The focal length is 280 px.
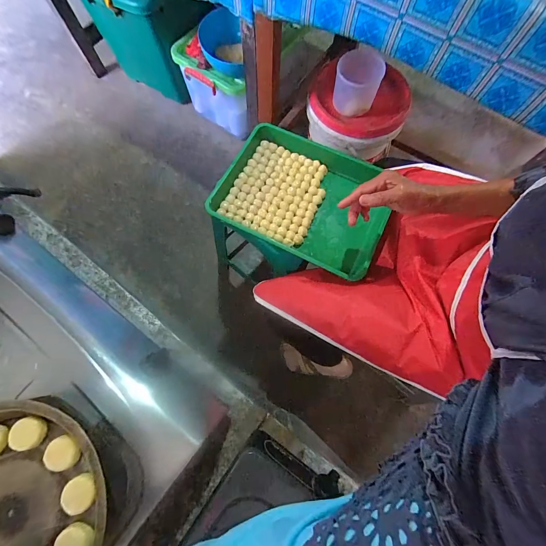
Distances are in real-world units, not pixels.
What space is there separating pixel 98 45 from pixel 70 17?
0.118 m

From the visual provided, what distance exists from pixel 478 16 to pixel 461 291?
1.446 ft

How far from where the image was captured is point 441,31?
49.1 centimetres

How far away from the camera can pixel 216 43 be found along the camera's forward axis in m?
0.950

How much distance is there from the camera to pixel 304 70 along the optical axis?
1025 millimetres

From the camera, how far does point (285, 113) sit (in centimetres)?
107.1

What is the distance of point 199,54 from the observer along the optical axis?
981 mm

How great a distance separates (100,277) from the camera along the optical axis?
59.2 centimetres

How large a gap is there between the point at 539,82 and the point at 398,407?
2.866 feet

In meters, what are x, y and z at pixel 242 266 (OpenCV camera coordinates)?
(-0.116, -0.023, 1.075)

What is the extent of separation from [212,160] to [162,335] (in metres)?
0.891

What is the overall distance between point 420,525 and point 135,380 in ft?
1.366

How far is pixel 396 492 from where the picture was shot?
18.6 cm

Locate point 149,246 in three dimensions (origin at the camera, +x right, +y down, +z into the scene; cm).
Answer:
(-47.9, -10.3, 108.9)

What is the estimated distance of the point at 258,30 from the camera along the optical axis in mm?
707

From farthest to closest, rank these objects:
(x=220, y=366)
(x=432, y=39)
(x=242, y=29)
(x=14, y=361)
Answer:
(x=220, y=366) → (x=242, y=29) → (x=432, y=39) → (x=14, y=361)

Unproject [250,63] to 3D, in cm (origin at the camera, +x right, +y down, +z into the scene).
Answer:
(-6.7, -61.2, 82.5)

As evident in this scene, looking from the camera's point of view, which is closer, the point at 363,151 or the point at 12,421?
the point at 12,421

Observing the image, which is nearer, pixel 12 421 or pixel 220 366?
pixel 12 421

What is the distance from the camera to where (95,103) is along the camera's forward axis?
1357 mm

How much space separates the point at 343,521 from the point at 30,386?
478 millimetres

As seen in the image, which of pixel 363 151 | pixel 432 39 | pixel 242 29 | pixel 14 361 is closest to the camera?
pixel 14 361

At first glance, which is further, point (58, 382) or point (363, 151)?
point (363, 151)
